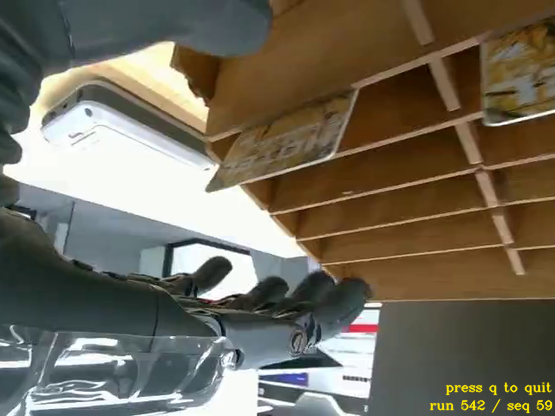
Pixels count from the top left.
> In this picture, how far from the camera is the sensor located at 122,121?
about 25.6 cm
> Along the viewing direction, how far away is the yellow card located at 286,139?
about 12.8 cm
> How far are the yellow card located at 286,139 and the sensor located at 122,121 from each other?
about 17.3 cm
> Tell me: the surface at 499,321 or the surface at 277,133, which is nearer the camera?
the surface at 277,133
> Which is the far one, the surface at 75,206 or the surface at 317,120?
the surface at 75,206
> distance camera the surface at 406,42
about 11.4 cm
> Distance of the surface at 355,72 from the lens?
about 12.2 cm
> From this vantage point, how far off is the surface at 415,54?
about 11.0 cm
